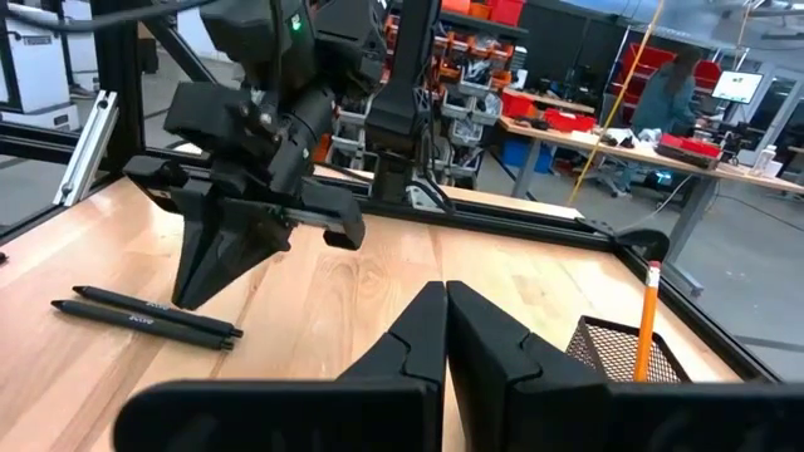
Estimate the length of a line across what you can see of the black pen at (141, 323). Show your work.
Physical size: about 14.4 cm
Edges: (52, 302), (232, 345)
Apparent size = sqrt((232 - 52)^2 + (345 - 302)^2) = 185 px
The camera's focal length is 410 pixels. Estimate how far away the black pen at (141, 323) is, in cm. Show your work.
Distance = focal length * physical size / apparent size = 410 * 14.4 / 185 = 31.9 cm
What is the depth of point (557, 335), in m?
0.41
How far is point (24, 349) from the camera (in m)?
0.28
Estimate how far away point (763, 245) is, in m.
3.55
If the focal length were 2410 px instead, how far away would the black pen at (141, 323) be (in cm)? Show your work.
Distance = focal length * physical size / apparent size = 2410 * 14.4 / 185 = 187.6 cm
